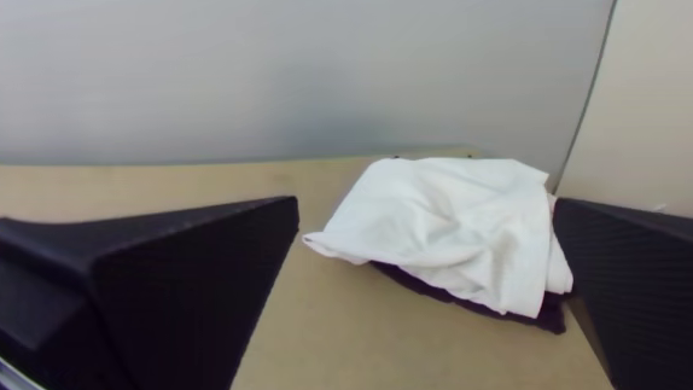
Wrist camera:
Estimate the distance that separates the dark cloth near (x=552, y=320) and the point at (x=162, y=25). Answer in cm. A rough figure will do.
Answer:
approx 62 cm
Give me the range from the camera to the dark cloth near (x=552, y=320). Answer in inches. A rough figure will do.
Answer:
Estimated at 16 in.
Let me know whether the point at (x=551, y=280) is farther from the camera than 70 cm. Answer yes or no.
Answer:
no
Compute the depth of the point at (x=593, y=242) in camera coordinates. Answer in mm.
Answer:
About 80 mm from the camera.
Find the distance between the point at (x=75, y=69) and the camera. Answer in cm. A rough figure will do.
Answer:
About 53 cm from the camera.
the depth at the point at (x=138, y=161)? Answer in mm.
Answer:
Somewhere near 653 mm.
